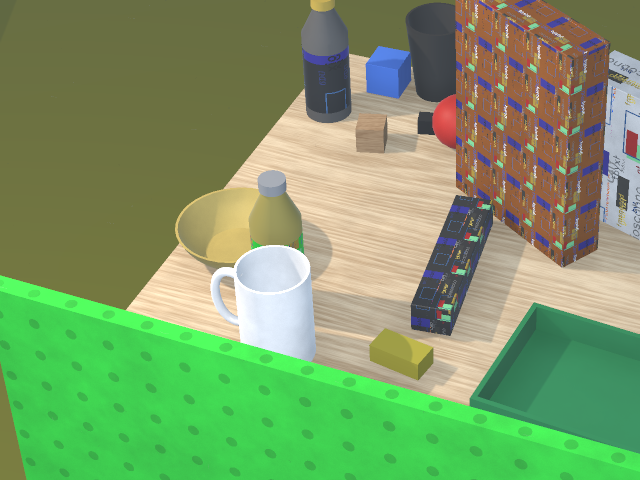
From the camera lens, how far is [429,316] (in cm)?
191.1

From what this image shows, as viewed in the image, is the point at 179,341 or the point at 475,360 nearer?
the point at 179,341

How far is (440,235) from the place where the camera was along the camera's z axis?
1.997 m

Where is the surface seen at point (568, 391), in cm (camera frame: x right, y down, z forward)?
(25.8, 15.7, 184.0)

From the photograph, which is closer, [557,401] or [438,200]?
[557,401]

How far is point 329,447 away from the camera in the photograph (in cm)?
163.7

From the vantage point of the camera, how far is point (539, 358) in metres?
1.881

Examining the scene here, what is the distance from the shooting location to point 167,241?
343.1 cm

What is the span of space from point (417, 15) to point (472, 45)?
290mm

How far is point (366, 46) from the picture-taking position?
3.934 m

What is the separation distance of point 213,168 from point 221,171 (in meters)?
0.020

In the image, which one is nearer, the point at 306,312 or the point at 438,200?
the point at 306,312

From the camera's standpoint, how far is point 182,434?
1721 mm

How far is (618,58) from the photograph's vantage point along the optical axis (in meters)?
1.983

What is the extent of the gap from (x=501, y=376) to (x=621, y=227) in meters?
0.292

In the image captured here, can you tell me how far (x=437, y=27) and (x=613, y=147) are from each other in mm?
373

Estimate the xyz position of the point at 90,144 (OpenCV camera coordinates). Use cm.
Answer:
(-47.9, -19.9, 369.6)
